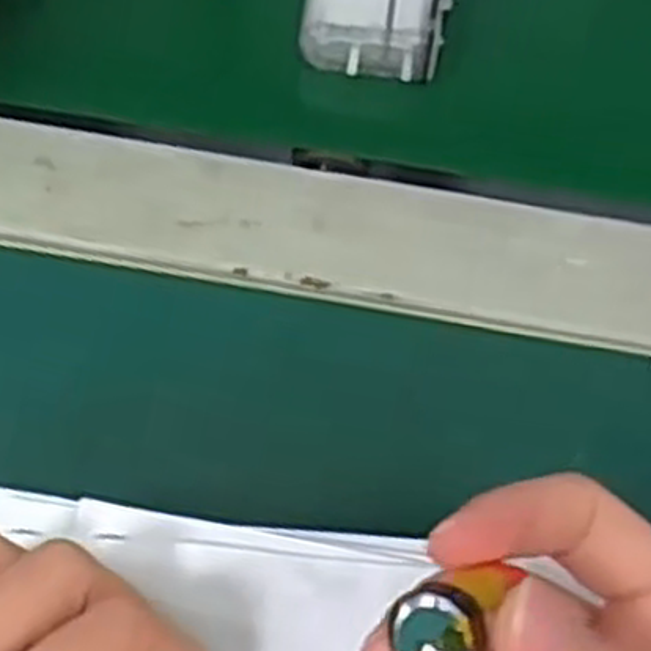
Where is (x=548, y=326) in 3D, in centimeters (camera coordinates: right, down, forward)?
(6.3, 0.0, 32.8)

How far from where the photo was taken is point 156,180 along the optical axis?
34.2cm

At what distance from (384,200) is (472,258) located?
0.032 m

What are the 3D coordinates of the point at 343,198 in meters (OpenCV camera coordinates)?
(0.005, -0.037, 0.343)

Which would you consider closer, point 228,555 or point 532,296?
point 228,555

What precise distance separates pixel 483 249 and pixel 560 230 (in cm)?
2.4

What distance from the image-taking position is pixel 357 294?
33.0cm

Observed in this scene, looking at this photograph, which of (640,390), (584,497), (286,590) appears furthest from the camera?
(640,390)

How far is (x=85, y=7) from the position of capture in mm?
839

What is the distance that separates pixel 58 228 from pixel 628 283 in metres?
0.163

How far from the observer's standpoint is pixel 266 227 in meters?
0.337

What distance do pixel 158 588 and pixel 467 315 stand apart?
4.64 inches

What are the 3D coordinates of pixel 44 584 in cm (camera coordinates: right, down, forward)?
(-5.9, 5.5, 24.0)

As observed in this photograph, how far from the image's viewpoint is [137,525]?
0.924 ft

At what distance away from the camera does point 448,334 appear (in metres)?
0.328

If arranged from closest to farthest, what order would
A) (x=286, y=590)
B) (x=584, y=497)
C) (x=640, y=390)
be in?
1. (x=584, y=497)
2. (x=286, y=590)
3. (x=640, y=390)

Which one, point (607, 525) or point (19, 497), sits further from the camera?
point (19, 497)

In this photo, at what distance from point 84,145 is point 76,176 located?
0.033ft

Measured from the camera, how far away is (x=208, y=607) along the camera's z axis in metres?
0.271

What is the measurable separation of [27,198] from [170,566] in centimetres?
12.4

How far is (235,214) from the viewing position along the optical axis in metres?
0.339

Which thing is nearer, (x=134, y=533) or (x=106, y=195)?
(x=134, y=533)

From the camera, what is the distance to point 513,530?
8.48 inches
